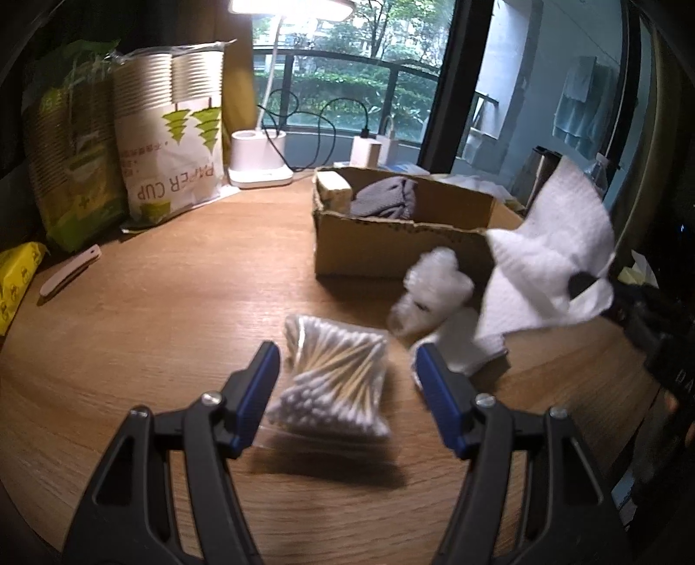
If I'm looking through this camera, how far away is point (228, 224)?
0.288 metres.
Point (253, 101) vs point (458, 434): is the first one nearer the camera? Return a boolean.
False
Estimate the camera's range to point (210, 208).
The camera is 0.309 metres from point (210, 208).
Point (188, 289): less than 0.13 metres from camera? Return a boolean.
False
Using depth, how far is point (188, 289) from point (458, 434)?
I'd say 0.225 metres.
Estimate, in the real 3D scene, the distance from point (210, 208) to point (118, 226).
Roughly 0.133 metres.
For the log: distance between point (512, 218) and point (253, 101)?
About 0.437 metres apart.
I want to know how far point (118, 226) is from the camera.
That's 0.242 metres.
